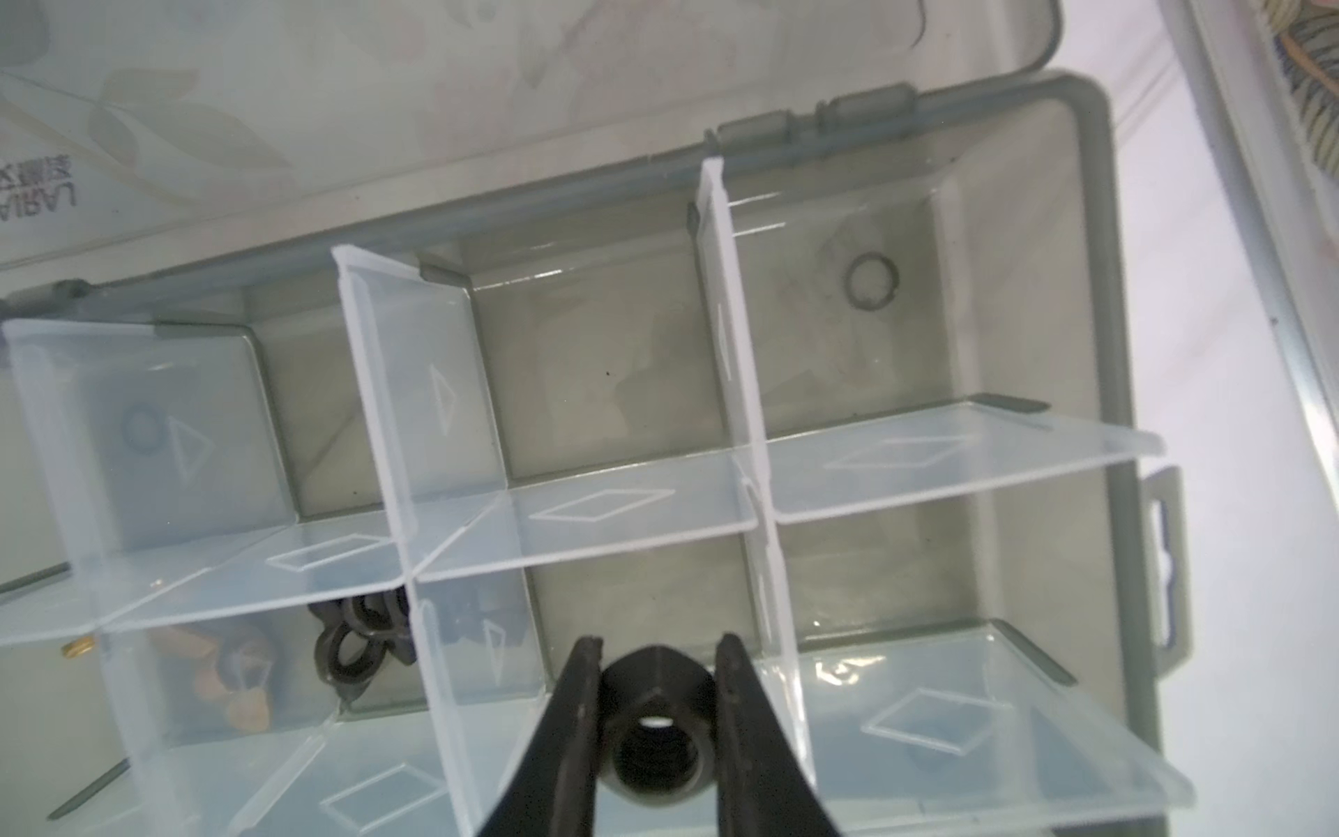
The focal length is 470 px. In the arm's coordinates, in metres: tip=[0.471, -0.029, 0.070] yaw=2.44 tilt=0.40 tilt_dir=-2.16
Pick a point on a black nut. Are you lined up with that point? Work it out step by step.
Black nut: pixel (657, 690)
Where the gripper would land: (658, 671)
Error right in the image ≈ 0.001 m
Error up in the image ≈ 0.005 m (measured in the arm's xy plane; from this camera angle, the point appears below the landing spot)
Image right, in the arm's axes = (cos(yaw), sin(yaw)) = (cos(2.44), sin(2.44)) = (-0.764, 0.645)
Image up, in the arm's axes = (-sin(yaw), cos(yaw)) = (-0.645, -0.764)
Move = error right × image right + error up × image up = 0.001 × (-0.764, 0.645) + 0.005 × (-0.645, -0.764) = (-0.004, -0.003) m
New position = tip + move = (0.471, -0.029) + (-0.004, -0.003) = (0.467, -0.032) m
Length of the move = √((-0.004)² + (-0.003)²) = 0.005 m
Lined up (within 0.02 m)? 0.005 < 0.02, so yes
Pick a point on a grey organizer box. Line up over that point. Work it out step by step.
Grey organizer box: pixel (630, 425)
Where the gripper would land: (658, 671)
Error right in the image ≈ -0.011 m
Error up in the image ≈ 0.041 m
Image right, in the arm's axes = (cos(yaw), sin(yaw)) = (cos(2.44), sin(2.44)) = (-0.764, 0.645)
Image up, in the arm's axes = (-sin(yaw), cos(yaw)) = (-0.645, -0.764)
Move = error right × image right + error up × image up = -0.011 × (-0.764, 0.645) + 0.041 × (-0.645, -0.764) = (-0.018, -0.038) m
New position = tip + move = (0.471, -0.029) + (-0.018, -0.038) = (0.453, -0.067) m
Length of the move = √((-0.018)² + (-0.038)²) = 0.042 m
Lined up to begin with (within 0.02 m)? 0.042 ≥ 0.02, so no
